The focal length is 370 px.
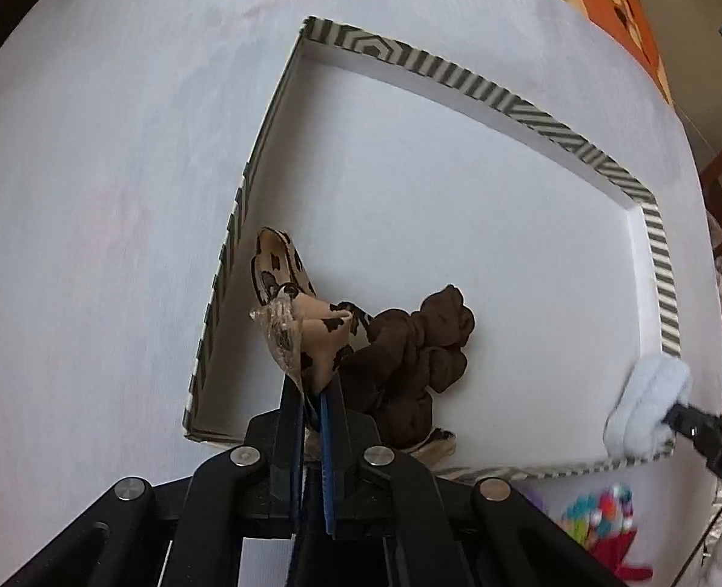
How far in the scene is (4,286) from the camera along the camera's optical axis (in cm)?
11.6

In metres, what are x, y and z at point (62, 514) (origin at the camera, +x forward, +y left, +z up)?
(0.103, 0.128, -0.102)

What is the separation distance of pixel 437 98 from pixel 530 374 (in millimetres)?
180

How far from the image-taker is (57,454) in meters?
0.110

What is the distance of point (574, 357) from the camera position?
21.4 cm

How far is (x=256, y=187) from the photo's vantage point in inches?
6.62

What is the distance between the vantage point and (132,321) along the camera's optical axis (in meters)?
0.138

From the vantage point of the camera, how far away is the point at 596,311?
0.233 metres

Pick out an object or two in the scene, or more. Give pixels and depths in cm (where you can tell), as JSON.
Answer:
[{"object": "shallow white tray", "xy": [470, 86], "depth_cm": 20.3}, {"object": "leopard-print bow scrunchie", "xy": [295, 305], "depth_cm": 10.5}, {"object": "multicoloured bead bracelet", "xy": [599, 511]}, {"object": "fluffy pale blue scrunchie", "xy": [646, 401]}]

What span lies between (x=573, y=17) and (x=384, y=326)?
14.91 inches

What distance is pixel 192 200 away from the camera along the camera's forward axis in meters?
0.160

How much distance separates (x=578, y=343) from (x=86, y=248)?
0.290 m

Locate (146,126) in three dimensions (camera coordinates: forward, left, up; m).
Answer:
(0.159, 0.111, 0.089)

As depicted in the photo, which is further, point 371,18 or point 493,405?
point 371,18

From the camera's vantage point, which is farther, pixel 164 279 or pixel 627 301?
pixel 627 301

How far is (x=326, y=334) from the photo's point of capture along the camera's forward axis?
0.343 ft

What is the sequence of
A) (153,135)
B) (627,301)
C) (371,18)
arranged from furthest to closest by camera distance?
1. (627,301)
2. (371,18)
3. (153,135)

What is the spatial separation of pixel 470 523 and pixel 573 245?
23.1cm
